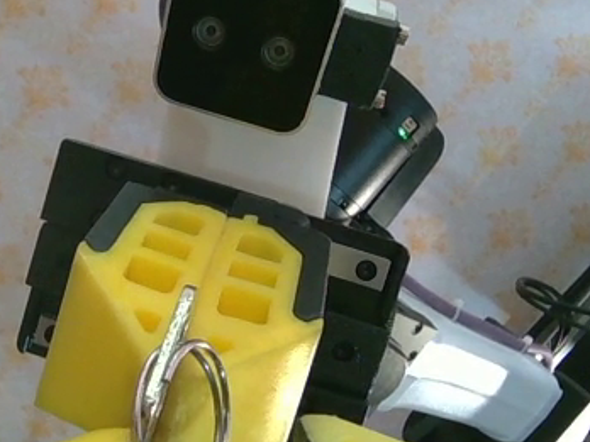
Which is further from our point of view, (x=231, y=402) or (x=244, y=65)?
(x=244, y=65)

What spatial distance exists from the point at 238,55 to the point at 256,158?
0.034 meters

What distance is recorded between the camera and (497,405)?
0.419m

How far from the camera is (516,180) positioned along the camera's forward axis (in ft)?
2.513

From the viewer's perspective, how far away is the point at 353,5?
17.5 cm

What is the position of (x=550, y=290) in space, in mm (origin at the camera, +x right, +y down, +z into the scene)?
(273, 75, 758)

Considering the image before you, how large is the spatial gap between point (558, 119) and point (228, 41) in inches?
26.27

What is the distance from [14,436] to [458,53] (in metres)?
0.651

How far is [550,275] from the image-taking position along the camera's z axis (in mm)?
798

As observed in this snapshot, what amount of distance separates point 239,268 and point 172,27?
0.066 meters

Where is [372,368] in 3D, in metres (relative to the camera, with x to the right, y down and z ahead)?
(0.020, 0.040, 0.186)

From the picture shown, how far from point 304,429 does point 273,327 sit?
0.125ft

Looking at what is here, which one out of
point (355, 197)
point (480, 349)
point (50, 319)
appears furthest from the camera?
point (480, 349)

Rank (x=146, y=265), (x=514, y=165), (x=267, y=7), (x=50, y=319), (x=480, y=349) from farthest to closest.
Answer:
(x=514, y=165)
(x=480, y=349)
(x=50, y=319)
(x=267, y=7)
(x=146, y=265)

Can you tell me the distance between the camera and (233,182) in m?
0.193

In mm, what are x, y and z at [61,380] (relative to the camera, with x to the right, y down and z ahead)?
(-43, 30, 120)

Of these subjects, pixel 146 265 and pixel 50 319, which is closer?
pixel 146 265

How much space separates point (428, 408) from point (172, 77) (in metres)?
0.267

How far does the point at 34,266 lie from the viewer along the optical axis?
0.182 m

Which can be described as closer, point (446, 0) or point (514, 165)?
point (446, 0)

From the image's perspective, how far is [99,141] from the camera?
683 millimetres

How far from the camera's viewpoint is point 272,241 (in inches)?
5.99

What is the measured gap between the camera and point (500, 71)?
2.412 feet
